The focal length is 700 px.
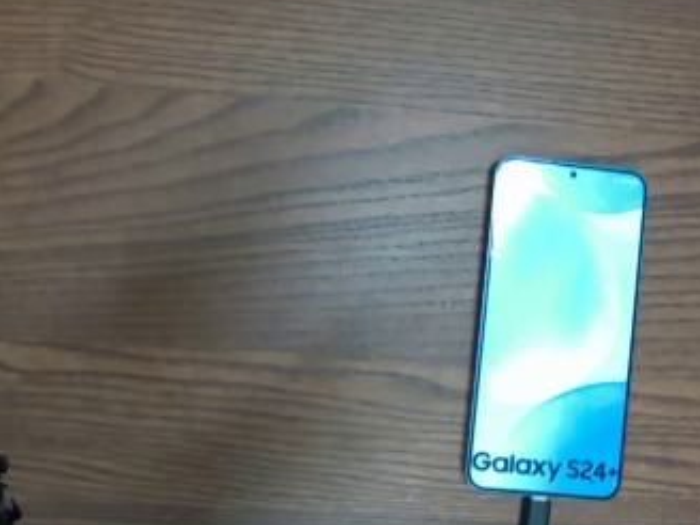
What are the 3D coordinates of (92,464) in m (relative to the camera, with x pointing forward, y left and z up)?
(0.315, 0.118, -0.092)

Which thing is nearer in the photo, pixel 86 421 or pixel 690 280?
pixel 86 421

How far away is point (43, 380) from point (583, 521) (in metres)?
0.263

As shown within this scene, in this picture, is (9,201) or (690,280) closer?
(9,201)

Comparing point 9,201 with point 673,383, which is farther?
point 673,383

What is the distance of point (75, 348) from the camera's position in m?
0.315

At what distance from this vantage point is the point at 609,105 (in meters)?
0.343

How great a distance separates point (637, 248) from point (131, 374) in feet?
0.804

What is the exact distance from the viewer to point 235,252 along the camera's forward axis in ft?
1.060

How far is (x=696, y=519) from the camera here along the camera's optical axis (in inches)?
13.50

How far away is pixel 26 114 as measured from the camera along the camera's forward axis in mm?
315

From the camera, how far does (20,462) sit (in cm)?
31.2

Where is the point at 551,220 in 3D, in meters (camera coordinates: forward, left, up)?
(0.330, -0.095, 0.020)

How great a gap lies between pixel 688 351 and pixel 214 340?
0.231m

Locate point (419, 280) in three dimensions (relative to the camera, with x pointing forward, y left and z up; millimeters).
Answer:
(331, -33, -9)

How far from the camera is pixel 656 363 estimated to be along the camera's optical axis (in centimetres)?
34.2

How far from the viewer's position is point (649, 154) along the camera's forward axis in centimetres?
34.4

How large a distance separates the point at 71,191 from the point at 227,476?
15.0cm

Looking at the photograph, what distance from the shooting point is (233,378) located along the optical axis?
0.322 m

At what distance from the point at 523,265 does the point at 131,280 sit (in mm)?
183

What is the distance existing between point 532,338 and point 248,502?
15.3 cm
